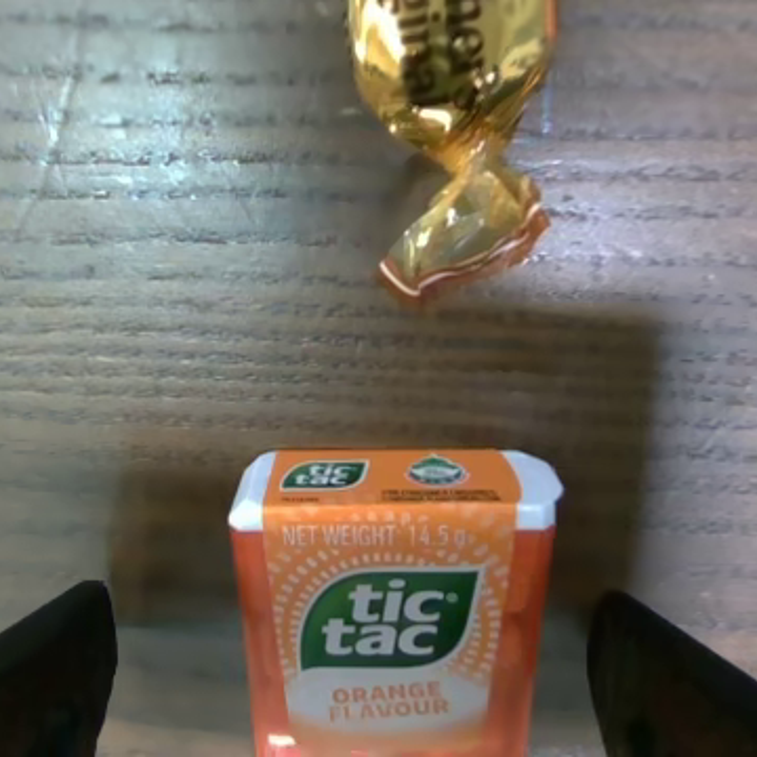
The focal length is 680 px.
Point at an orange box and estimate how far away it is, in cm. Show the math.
Location: (390, 537)
Edges: (242, 603), (543, 603)
Apparent size = 543 - 242 = 301 px
Physical size ≈ 3.4 cm
Distance = focal length · physical size / apparent size = 680 · 3.4 / 301 = 7.7 cm
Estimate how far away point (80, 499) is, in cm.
9.3
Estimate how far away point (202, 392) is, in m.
0.087
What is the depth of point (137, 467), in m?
0.091
